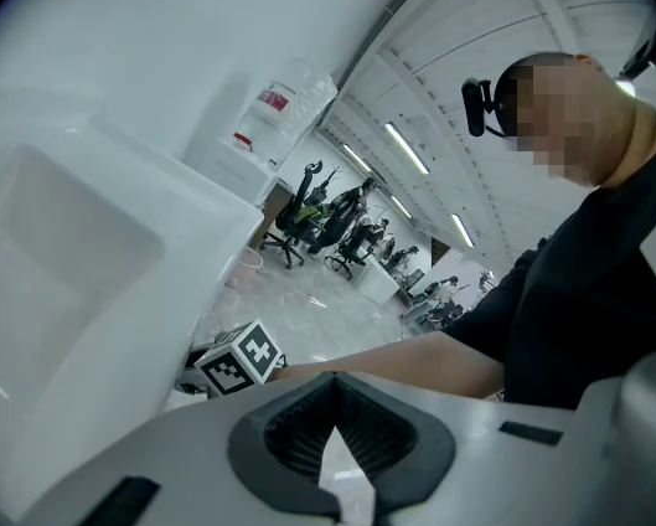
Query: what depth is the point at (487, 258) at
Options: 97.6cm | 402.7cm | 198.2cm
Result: 402.7cm
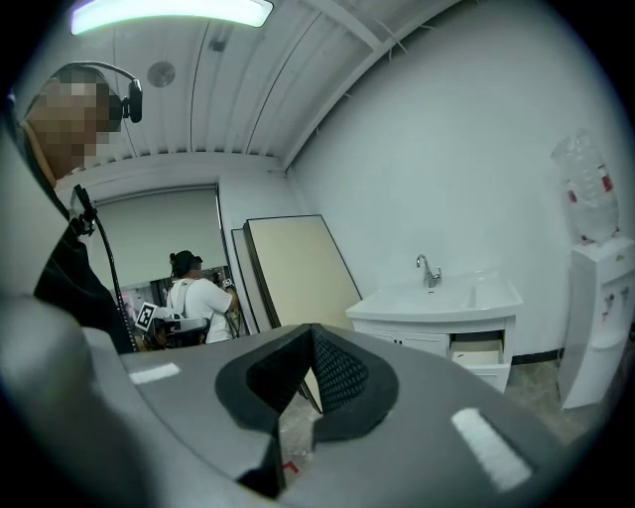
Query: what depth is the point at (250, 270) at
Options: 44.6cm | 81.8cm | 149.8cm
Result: 149.8cm
